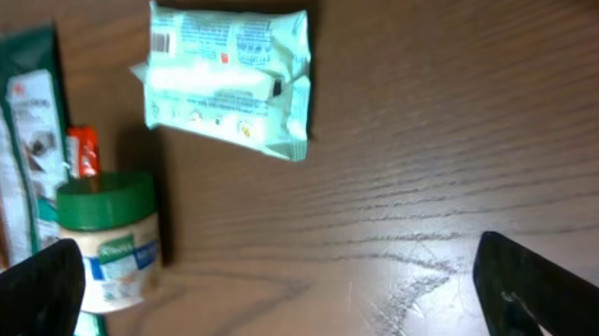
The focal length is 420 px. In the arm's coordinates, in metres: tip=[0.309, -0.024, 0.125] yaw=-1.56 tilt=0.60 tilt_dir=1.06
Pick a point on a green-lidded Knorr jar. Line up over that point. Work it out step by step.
Green-lidded Knorr jar: at (106, 201)
Spot straight below the gripper: (409, 156)
Error right in the image ≈ -0.175 m
Error up in the image ≈ -0.041 m
Image right, in the arm's axes = (cos(yaw), sin(yaw)) = (cos(-1.56), sin(-1.56)) = (0.011, -1.000)
Image up, in the arm's axes = (-sin(yaw), cos(yaw)) = (1.000, 0.011)
Move = error right × image right + error up × image up = -0.175 × (0.011, -1.000) + (-0.041) × (1.000, 0.011) = (-0.043, 0.175) m
Goal = tip + move = (0.309, -0.024) + (-0.043, 0.175) = (0.266, 0.151) m
Length of the move = √((-0.043)² + 0.175²) = 0.180 m
Already lined up (within 0.02 m)? 0.180 ≥ 0.02, so no
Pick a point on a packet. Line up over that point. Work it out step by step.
Packet: at (222, 73)
Spot straight below the gripper: (409, 156)
Error right in the image ≈ -0.102 m
Error up in the image ≈ 0.042 m
Image right, in the arm's axes = (cos(yaw), sin(yaw)) = (cos(-1.56), sin(-1.56)) = (0.011, -1.000)
Image up, in the arm's axes = (-sin(yaw), cos(yaw)) = (1.000, 0.011)
Move = error right × image right + error up × image up = -0.102 × (0.011, -1.000) + 0.042 × (1.000, 0.011) = (0.041, 0.102) m
Goal = tip + move = (0.309, -0.024) + (0.041, 0.102) = (0.350, 0.078) m
Length of the move = √(0.041² + 0.102²) = 0.110 m
Already lined up (within 0.02 m)? 0.110 ≥ 0.02, so no
